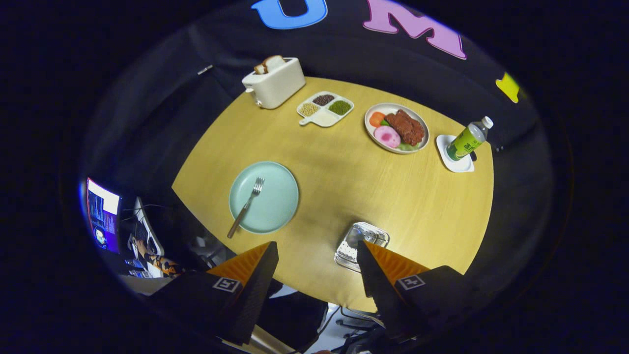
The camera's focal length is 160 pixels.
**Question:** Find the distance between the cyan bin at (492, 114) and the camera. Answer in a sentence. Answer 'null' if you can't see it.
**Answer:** null

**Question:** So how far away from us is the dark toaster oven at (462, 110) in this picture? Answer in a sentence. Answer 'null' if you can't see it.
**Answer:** null

